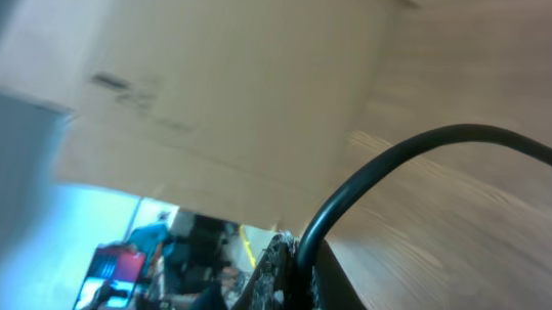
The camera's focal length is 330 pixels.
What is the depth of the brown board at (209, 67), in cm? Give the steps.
Real span ≈ 65.4 cm
Endpoints: (102, 34), (354, 112)
Span in pixels = √((354 − 102)² + (112 − 34)²) = 264 px
Depth = focal length × real span ÷ span in pixels = 330 × 65.4 ÷ 264 = 81.8 cm
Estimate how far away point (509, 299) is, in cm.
48.2
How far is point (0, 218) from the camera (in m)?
3.195
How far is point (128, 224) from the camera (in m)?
3.620
